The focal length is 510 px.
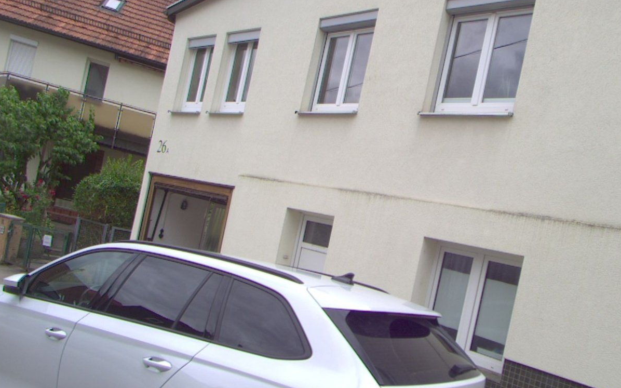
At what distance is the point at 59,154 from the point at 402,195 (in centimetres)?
1302

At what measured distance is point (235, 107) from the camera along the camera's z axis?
31.7ft

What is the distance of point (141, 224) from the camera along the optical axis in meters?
11.0

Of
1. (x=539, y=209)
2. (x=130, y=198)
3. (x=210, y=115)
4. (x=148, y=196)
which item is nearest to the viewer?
(x=539, y=209)

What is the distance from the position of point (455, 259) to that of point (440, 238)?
309mm

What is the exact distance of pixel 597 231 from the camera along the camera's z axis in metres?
4.51

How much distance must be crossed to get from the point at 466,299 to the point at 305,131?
3529 millimetres

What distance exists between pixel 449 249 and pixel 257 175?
365 centimetres

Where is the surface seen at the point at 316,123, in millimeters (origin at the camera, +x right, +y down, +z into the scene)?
(114, -965, 7660)

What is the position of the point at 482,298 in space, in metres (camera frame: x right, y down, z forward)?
(1.93, 1.12, 5.50)

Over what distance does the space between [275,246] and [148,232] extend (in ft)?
13.6

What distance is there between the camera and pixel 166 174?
1060 cm

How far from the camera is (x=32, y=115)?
1663cm

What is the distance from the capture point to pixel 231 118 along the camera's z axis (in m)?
9.36

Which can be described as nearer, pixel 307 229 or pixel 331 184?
pixel 331 184

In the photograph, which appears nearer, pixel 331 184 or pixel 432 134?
pixel 432 134

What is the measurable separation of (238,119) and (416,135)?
386 centimetres

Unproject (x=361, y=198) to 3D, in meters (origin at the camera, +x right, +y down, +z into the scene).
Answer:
(0.67, 0.06, 6.75)

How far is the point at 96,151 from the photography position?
1771cm

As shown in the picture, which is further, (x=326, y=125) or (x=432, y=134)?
(x=326, y=125)

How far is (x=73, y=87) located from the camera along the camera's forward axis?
20.2 meters

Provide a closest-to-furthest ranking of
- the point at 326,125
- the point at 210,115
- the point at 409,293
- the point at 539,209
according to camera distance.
the point at 539,209 → the point at 409,293 → the point at 326,125 → the point at 210,115

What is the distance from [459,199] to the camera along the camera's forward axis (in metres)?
5.70
